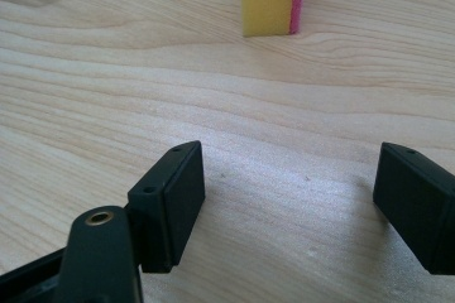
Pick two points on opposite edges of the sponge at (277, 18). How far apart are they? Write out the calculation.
Actual size ≈ 2.9 cm
Edge pixels: (243, 18), (298, 18)
Size in pixels = 298 - 243 = 55 px
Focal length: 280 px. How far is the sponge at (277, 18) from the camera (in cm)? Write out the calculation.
Distance = focal length · actual size / size in pixels = 280 · 2.9 / 55 = 14.8 cm
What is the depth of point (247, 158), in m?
0.115
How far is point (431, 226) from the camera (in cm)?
6.8
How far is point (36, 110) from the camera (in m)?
0.126
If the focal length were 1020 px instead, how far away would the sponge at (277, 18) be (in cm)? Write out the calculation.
Distance = focal length · actual size / size in pixels = 1020 · 2.9 / 55 = 53.8 cm
